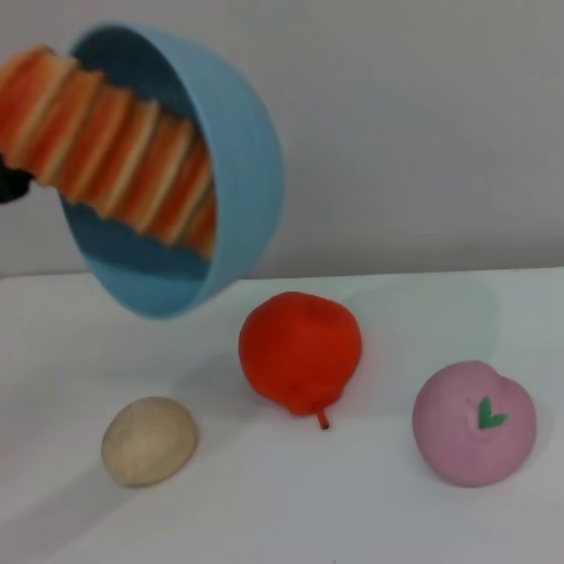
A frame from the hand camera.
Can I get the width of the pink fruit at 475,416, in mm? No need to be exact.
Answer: roughly 65 mm
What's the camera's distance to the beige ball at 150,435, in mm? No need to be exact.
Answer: roughly 464 mm
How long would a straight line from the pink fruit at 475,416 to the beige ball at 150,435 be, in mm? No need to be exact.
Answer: roughly 218 mm
